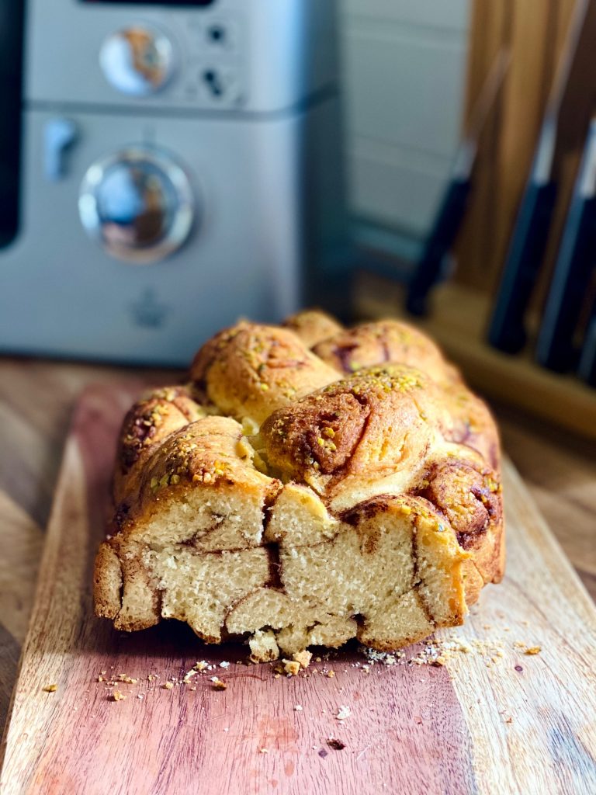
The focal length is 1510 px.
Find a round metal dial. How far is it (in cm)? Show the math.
Position in the image: (137, 204)
Endpoints: (91, 165), (183, 242)
Size in pixels = sqrt((183 - 91)^2 + (242 - 165)^2) = 120 px
Real size ≈ 6.5 cm
Depth = focal length * real size / size in pixels = 1510 * 6.5 / 120 = 81.8 cm
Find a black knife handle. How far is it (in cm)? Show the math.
Position in the image: (522, 267)
Endpoints: (501, 350), (544, 183)
Size in pixels = sqrt((544 - 501)^2 + (350 - 183)^2) = 172 px
Real size ≈ 9.2 cm
Depth = focal length * real size / size in pixels = 1510 * 9.2 / 172 = 80.8 cm
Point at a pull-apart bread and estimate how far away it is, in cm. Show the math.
Position in the image: (304, 492)
Endpoints: (110, 530), (498, 454)
Size in pixels = sqrt((498 - 110)^2 + (530 - 454)^2) = 395 px
Real size ≈ 16.1 cm
Depth = focal length * real size / size in pixels = 1510 * 16.1 / 395 = 61.5 cm
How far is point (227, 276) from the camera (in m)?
0.839
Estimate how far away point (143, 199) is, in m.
0.815
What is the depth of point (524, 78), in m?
0.871
